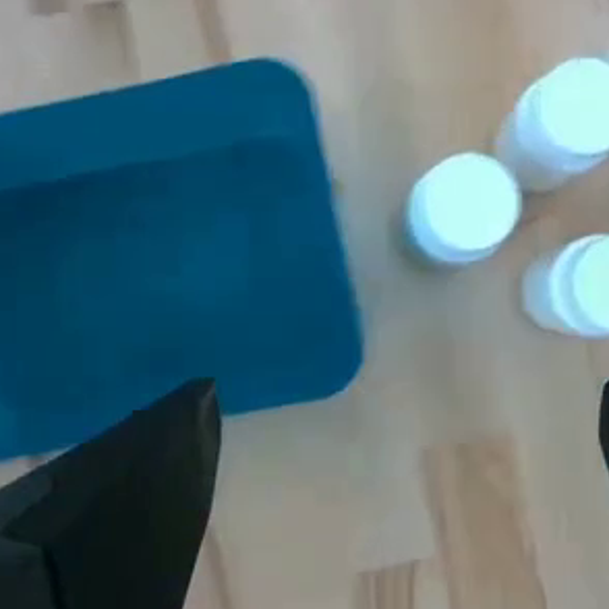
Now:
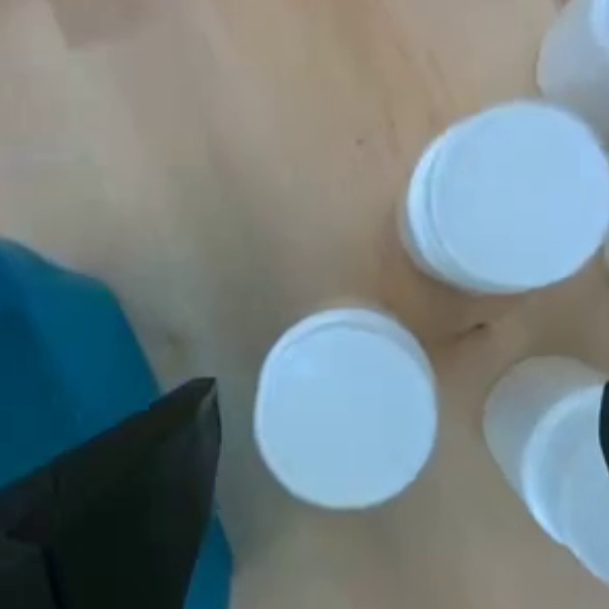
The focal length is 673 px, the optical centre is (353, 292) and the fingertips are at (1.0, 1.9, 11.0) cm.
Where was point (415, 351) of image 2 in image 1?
[511, 178]
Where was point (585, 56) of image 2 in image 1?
out of view
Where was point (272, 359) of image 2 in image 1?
[424, 178]
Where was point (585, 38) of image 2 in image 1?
out of view
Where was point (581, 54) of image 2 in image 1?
out of view
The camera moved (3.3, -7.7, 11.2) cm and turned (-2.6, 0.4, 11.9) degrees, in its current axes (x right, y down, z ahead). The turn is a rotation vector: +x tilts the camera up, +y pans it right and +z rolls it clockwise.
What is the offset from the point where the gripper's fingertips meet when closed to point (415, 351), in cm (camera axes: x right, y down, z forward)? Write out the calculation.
Same point in image 1: (511, 178)
Lens distortion: small
With the camera's turn undone = (511, 178) rotated by (2.6, -0.4, -11.9) degrees = (477, 117)
Parallax in y = 117 − 351 = -234 px
Pixels from centre = 117 − 292 = -175 px
Depth = (focal length × move down − pixels from centre × move ahead) ÷ parallax = (673 × (-7.7) − (-175) × 11.2) ÷ (-234) = (-5182.1 − (-1960)) ÷ (-234) = -3222.1 ÷ (-234) = 13.8 cm
Right of the camera = (x − centre x) × depth ÷ focal length = (415 − 353) × 13.8 ÷ 673 = 1.3 cm
Down from the camera = (y − centre y) × depth ÷ focal length = (351 − 292) × 13.8 ÷ 673 = 1.2 cm
From the fingertips = (right, down, depth) − fingertips = (1.3, 1.2, 13.8) − (1.0, 1.9, 11.0) = (0.3, -0.7, 2.8) cm
Is that point where the fingertips would close? no
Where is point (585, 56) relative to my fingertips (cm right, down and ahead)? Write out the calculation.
Same point in image 1: out of view, so can't triangulate
Estimated depth ≈ 16.6 cm
Right of the camera = (x − centre x) × depth ÷ focal length = (585 − 353) × 16.6 ÷ 673 = 5.7 cm
Down from the camera = (y − centre y) × depth ÷ focal length = (56 − 292) × 16.6 ÷ 673 = -5.8 cm
From the fingertips = (right, down, depth) − fingertips = (5.7, -5.8, 16.6) − (1.0, 1.9, 11.0) = (4.7, -7.7, 5.6) cm
Is that point where the fingertips would close? no
